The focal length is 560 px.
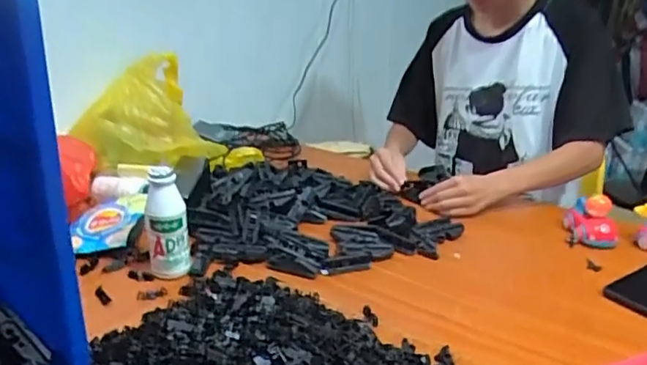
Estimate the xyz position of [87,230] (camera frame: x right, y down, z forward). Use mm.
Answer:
(-355, 72, 835)

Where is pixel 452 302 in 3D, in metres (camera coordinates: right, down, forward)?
(0.164, 0.152, 0.707)

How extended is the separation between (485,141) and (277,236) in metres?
0.682

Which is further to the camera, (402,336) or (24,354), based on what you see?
(402,336)

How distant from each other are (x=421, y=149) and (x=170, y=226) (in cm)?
78.7

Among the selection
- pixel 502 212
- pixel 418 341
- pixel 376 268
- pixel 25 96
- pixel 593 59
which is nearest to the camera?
pixel 25 96

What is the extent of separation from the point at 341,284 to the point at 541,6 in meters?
0.844

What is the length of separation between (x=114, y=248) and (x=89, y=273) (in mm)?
49

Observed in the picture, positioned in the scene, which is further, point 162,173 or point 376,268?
point 376,268

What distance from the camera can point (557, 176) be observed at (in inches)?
40.45

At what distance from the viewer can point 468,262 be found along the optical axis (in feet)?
2.677

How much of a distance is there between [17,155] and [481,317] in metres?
0.527

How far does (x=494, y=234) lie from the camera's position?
3.000 ft

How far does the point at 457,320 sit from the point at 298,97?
3.098 feet

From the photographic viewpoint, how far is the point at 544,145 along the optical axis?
1142 millimetres

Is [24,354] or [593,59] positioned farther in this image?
[593,59]

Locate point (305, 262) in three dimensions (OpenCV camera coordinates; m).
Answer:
(-0.025, 0.109, 0.765)

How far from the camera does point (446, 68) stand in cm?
134.8

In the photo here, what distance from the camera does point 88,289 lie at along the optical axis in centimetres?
70.5

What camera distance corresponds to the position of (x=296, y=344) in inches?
20.57

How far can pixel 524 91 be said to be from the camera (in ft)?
3.858

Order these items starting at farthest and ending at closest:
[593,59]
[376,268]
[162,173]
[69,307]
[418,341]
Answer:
[593,59]
[376,268]
[162,173]
[418,341]
[69,307]

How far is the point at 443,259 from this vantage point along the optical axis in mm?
813
